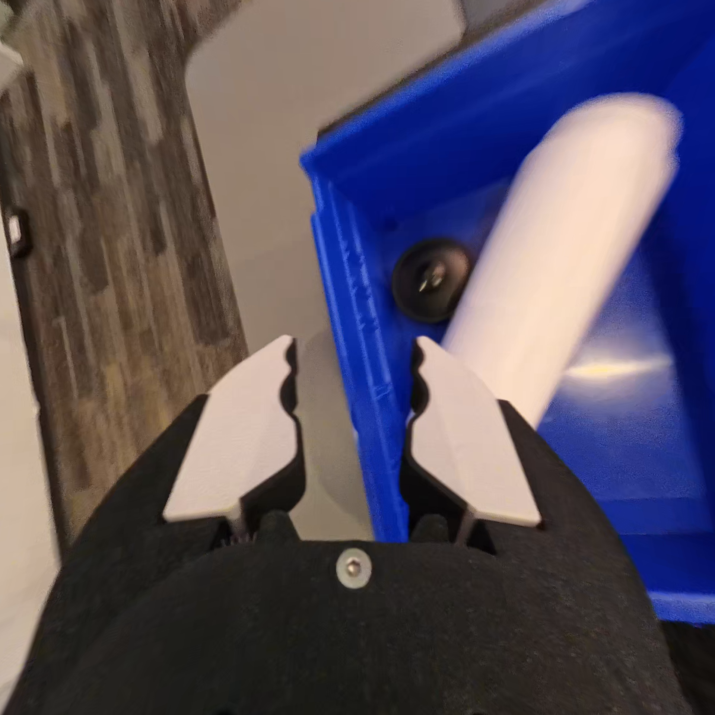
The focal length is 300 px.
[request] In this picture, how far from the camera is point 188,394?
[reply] 136.8cm
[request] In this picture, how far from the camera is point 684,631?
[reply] 18.1cm
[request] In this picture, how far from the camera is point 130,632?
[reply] 4.2cm
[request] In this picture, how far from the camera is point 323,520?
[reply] 29.1cm
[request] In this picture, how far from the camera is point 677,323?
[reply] 19.0cm
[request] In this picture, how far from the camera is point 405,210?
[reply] 23.9cm
